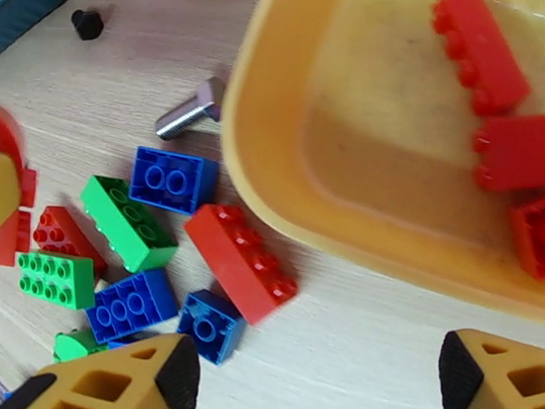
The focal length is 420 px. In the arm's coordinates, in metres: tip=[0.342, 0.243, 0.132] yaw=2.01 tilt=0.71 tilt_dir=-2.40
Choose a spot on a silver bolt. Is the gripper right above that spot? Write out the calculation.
Silver bolt: pixel (204, 105)
Spot straight below the gripper: (377, 287)
Error right in the picture ≈ -0.086 m
Error up in the picture ≈ 0.098 m
Picture right, in the arm's axes = (cos(yaw), sin(yaw)) = (cos(2.01), sin(2.01)) = (-0.425, 0.905)
Picture up, in the arm's axes = (-sin(yaw), cos(yaw)) = (-0.905, -0.425)
Move = error right × picture right + error up × picture up = -0.086 × (-0.425, 0.905) + 0.098 × (-0.905, -0.425) = (-0.052, -0.119) m
New position = tip + move = (0.342, 0.243) + (-0.052, -0.119) = (0.290, 0.124) m
Distance to move = √((-0.052)² + (-0.119)²) = 0.130 m
Lined up (within 0.02 m)? 0.130 ≥ 0.02, so no
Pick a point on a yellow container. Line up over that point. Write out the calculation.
Yellow container: pixel (350, 124)
Spot straight below the gripper: (377, 287)
Error right in the picture ≈ -0.011 m
Error up in the picture ≈ 0.086 m
Picture right, in the arm's axes = (cos(yaw), sin(yaw)) = (cos(2.01), sin(2.01)) = (-0.425, 0.905)
Picture up, in the arm's axes = (-sin(yaw), cos(yaw)) = (-0.905, -0.425)
Move = error right × picture right + error up × picture up = -0.011 × (-0.425, 0.905) + 0.086 × (-0.905, -0.425) = (-0.073, -0.047) m
New position = tip + move = (0.342, 0.243) + (-0.073, -0.047) = (0.269, 0.196) m
Distance to move = √((-0.073)² + (-0.047)²) = 0.087 m
Lined up before the move (within 0.02 m)? 0.087 ≥ 0.02, so no
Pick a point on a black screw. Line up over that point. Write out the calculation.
Black screw: pixel (88, 23)
Spot straight below the gripper: (377, 287)
Error right in the picture ≈ -0.202 m
Error up in the picture ≈ 0.179 m
Picture right, in the arm's axes = (cos(yaw), sin(yaw)) = (cos(2.01), sin(2.01)) = (-0.425, 0.905)
Picture up, in the arm's axes = (-sin(yaw), cos(yaw)) = (-0.905, -0.425)
Move = error right × picture right + error up × picture up = -0.202 × (-0.425, 0.905) + 0.179 × (-0.905, -0.425) = (-0.076, -0.259) m
New position = tip + move = (0.342, 0.243) + (-0.076, -0.259) = (0.266, -0.016) m
Distance to move = √((-0.076)² + (-0.259)²) = 0.270 m
Lined up before the move (within 0.02 m)? 0.270 ≥ 0.02, so no
